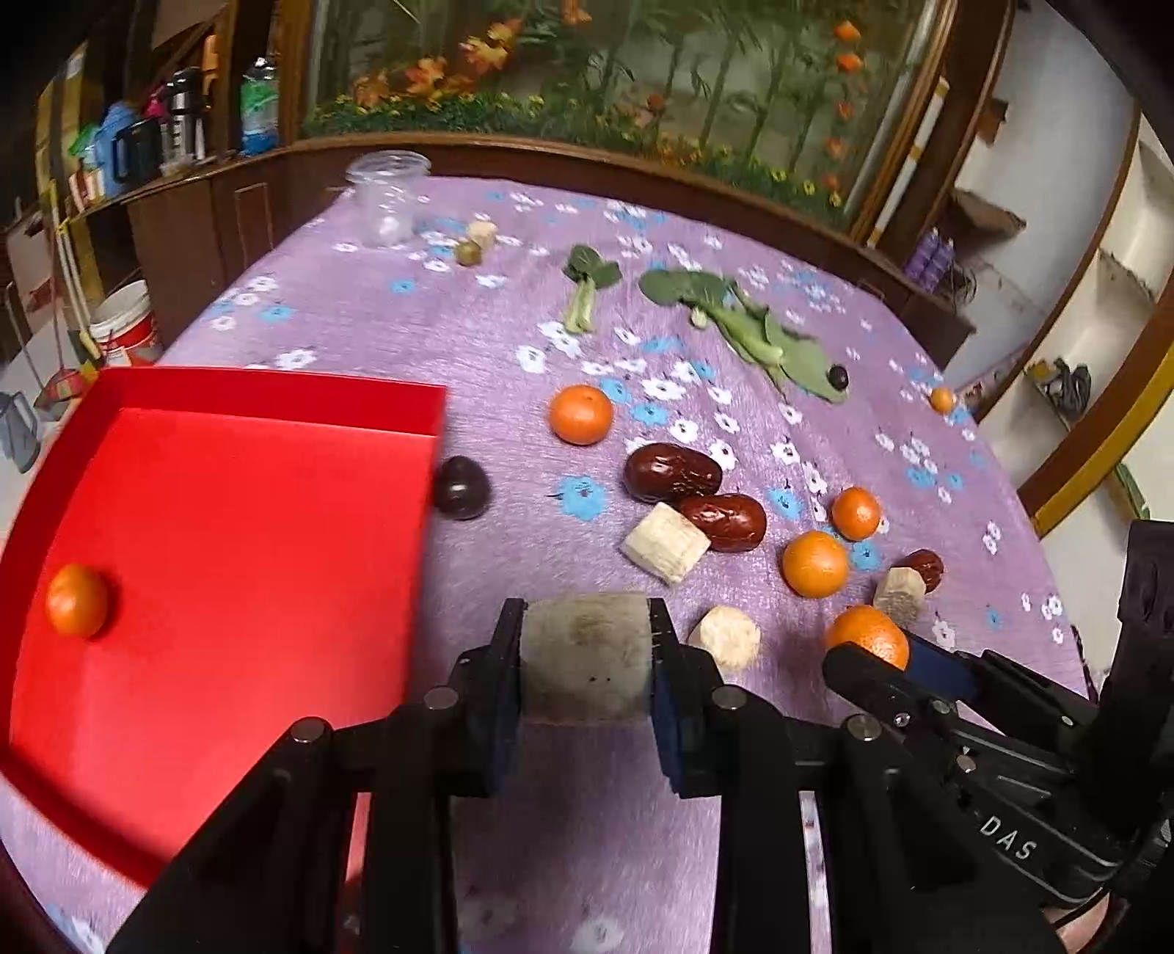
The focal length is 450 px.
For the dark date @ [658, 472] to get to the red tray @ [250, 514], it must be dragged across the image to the left.
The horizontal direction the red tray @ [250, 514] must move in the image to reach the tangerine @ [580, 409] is right.
